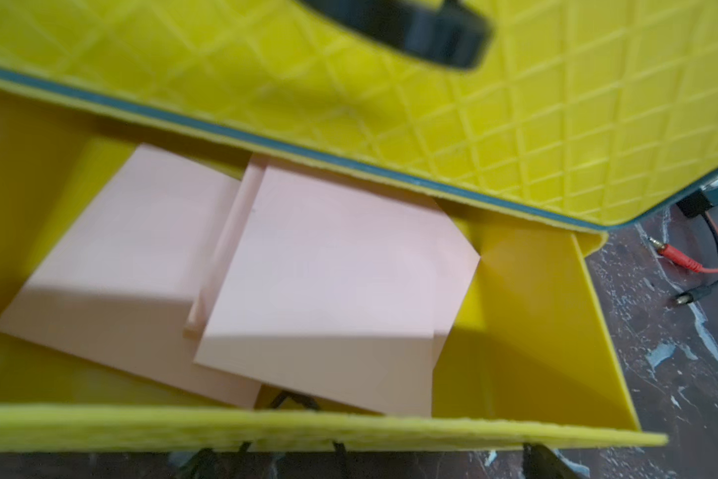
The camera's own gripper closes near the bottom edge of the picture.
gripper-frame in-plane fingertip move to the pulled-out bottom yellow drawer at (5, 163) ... left: 4.2 inches, up: 2.8 inches
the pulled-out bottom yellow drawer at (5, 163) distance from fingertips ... 5.2 inches
